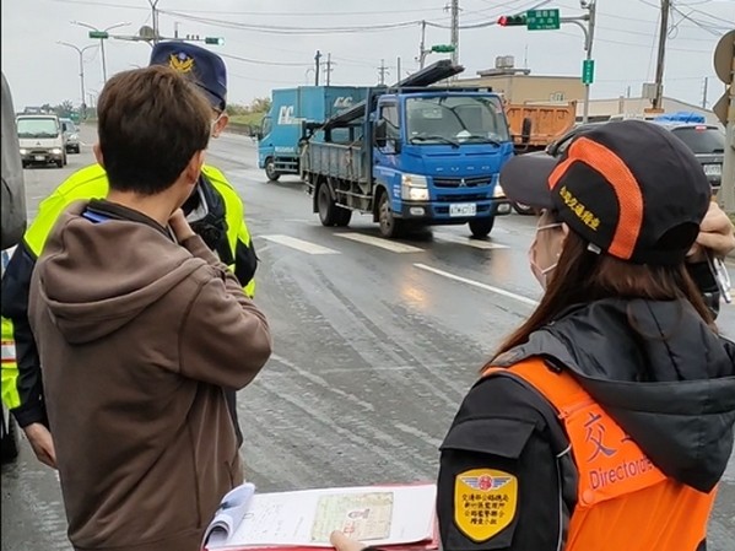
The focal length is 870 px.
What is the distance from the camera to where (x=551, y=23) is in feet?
95.8

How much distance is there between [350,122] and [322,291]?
7.63 meters

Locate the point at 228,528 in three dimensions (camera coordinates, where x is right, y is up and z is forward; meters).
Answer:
(-0.27, -0.49, 1.70)

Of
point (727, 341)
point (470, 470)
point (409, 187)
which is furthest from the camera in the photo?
point (409, 187)

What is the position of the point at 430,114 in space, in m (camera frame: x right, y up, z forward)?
(1.02, 2.62, 14.23)

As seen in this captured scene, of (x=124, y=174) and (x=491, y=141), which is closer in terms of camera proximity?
(x=124, y=174)

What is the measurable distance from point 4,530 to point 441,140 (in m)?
10.8

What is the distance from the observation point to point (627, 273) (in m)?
1.51

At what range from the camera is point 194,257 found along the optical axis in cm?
195

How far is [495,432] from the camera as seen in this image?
52.0 inches

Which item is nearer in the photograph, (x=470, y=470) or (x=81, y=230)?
(x=470, y=470)

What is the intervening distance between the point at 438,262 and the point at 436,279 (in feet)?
4.60

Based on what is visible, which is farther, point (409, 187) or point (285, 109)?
point (285, 109)

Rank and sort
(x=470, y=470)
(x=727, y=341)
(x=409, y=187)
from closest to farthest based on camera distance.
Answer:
(x=470, y=470) < (x=727, y=341) < (x=409, y=187)

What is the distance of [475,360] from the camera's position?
716 centimetres

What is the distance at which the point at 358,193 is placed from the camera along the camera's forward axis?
1580 cm

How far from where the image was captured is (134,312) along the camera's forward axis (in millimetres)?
1745

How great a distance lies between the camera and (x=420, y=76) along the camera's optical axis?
15835mm

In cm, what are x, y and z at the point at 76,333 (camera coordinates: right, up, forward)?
(-59, -12, 178)

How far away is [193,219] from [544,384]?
138 cm

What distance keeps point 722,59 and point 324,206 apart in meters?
7.58

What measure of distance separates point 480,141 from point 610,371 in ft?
43.1

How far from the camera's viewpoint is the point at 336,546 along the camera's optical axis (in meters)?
1.60
